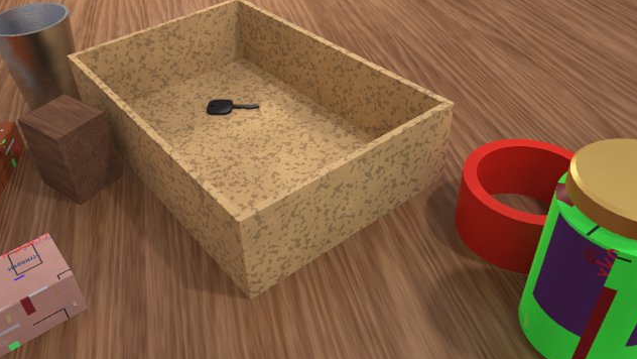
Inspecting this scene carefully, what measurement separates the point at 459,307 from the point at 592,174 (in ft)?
0.45

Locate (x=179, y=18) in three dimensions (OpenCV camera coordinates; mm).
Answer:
(-146, -170, 577)

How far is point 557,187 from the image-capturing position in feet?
1.03

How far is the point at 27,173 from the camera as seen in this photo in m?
0.50

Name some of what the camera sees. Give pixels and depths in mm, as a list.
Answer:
- key (226, 107): 569 mm
- jar (618, 254): 281 mm

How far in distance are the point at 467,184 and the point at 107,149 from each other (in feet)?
0.97

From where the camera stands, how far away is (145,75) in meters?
0.58

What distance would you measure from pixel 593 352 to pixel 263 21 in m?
0.42

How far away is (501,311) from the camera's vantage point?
383 mm

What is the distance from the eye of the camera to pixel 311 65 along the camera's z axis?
554mm

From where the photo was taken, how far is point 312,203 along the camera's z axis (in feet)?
1.26

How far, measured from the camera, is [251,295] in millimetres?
390

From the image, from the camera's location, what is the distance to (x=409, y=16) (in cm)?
73.7

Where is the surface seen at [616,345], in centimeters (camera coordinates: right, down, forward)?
(15.9, 8.9, 31.9)
